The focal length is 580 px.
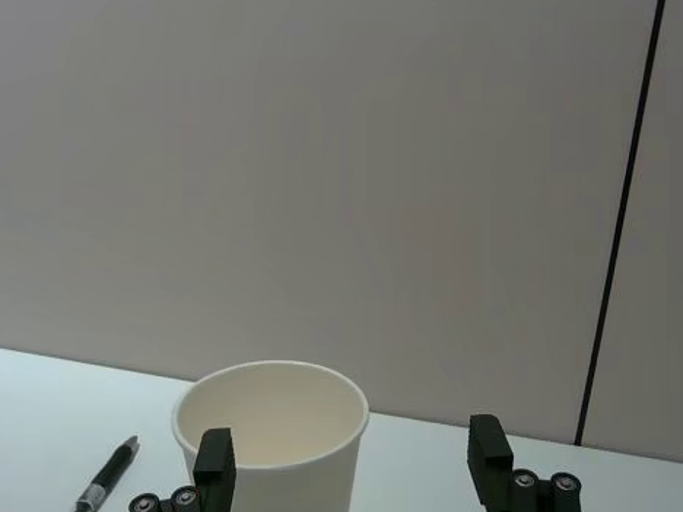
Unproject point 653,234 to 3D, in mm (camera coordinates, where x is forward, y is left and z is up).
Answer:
(354, -191, 13)

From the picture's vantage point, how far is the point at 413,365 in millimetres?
431

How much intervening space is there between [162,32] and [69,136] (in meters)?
0.117

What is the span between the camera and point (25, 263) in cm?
50.2

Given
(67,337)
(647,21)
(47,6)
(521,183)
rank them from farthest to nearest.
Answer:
(67,337) > (47,6) > (521,183) > (647,21)

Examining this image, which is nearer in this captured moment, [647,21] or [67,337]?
[647,21]

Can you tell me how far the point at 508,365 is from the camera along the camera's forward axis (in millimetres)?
410

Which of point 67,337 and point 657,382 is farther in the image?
point 67,337

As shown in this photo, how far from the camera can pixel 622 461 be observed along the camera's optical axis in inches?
15.77

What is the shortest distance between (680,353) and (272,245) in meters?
0.289

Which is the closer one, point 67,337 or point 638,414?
point 638,414

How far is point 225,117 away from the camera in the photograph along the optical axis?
40.6 centimetres

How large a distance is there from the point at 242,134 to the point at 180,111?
5.0 cm

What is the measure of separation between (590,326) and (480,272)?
8.1 centimetres

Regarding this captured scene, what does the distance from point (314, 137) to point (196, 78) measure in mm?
94

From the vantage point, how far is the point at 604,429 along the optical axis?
406 millimetres

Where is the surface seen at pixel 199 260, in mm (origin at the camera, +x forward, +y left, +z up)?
(452, 112, -4)

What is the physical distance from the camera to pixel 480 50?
1.139 ft

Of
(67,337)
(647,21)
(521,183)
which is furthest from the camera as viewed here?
(67,337)

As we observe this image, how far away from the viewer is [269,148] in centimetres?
40.5

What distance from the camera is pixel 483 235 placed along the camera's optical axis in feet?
1.261

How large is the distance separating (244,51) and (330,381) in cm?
23.1

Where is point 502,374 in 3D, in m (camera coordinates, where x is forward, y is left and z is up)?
(0.414, -0.116, -0.086)
